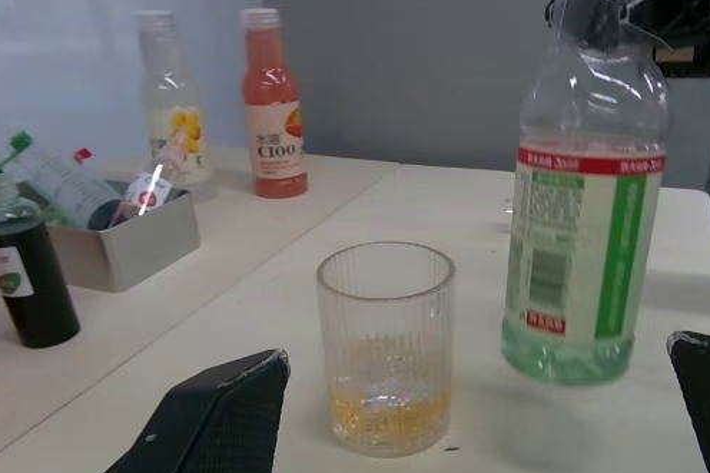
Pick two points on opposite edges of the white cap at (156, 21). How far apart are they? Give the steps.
Real size ~ 3.4 cm
Opposite edges: (138, 21), (173, 21)
Size in the image = 173 - 138 = 35 px
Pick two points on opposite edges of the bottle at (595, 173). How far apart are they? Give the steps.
Real size ~ 5.7 cm
Opposite edges: (517, 167), (658, 179)
Size in the image = sqrt((658 - 517)**2 + (179 - 167)**2) = 142 px
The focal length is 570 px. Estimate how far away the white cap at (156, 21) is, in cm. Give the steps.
Distance from the camera = focal length * real size / size in the image = 570 * 3.4 / 35 = 55.4 cm
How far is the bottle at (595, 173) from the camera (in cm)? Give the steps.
Distance from the camera = focal length * real size / size in the image = 570 * 5.7 / 142 = 22.9 cm
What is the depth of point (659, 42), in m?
0.249
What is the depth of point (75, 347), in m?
0.383
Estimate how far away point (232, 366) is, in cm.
9.1
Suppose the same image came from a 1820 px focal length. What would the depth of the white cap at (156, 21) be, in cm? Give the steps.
Distance from the camera = focal length * real size / size in the image = 1820 * 3.4 / 35 = 176.8 cm
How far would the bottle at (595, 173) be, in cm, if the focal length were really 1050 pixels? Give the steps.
Distance from the camera = focal length * real size / size in the image = 1050 * 5.7 / 142 = 42.1 cm
